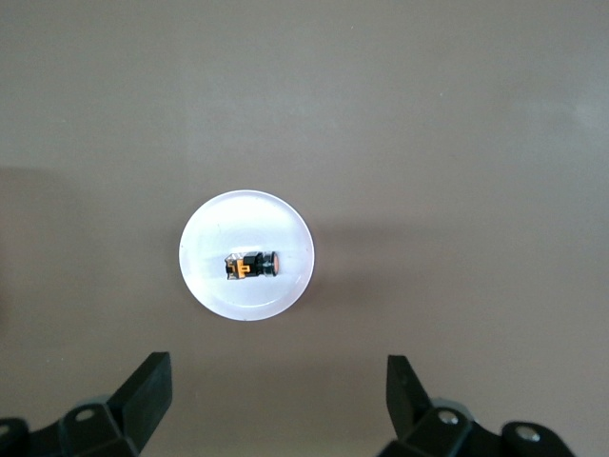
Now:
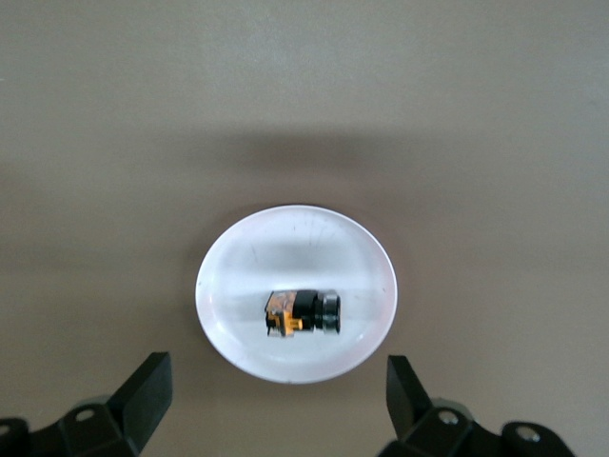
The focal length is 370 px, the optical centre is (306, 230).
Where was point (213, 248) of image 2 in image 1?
[191, 221]
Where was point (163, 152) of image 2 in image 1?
[160, 161]
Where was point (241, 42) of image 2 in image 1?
[208, 95]
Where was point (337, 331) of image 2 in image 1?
[273, 275]
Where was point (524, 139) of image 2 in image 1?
[385, 147]
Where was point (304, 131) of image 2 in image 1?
[248, 146]
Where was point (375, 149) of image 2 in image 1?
[292, 155]
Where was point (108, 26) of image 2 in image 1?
[131, 88]
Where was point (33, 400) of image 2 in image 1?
[58, 347]
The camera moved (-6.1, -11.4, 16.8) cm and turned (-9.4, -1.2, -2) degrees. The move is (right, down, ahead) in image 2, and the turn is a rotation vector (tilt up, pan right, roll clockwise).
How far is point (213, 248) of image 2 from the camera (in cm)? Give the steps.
Same point in image 1: (191, 221)
Lens distortion: small
Without the rotation = (191, 221) rotated by (9.4, 1.2, 2) degrees = (199, 156)
Disparity in y = 156 - 248 = -92 px
Pixels from centre = 156 - 230 = -74 px
Depth = (focal length * move down - pixels from centre * move ahead) / disparity = (370 * (-11.4) - (-74) * 16.8) / (-92) = (-4218 - (-1243.2)) / (-92) = -2974.8 / (-92) = 32.3 cm
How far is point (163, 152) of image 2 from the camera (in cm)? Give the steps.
Same point in image 1: (160, 161)
Lens distortion: small
Without the rotation = (160, 161) rotated by (9.4, 1.2, 2) degrees = (166, 91)
Disparity in y = 91 - 152 = -61 px
Pixels from centre = 91 - 230 = -139 px
Depth = (focal length * move down - pixels from centre * move ahead) / disparity = (370 * (-11.4) - (-139) * 16.8) / (-61) = (-4218 - (-2335.2)) / (-61) = -1882.8 / (-61) = 30.9 cm
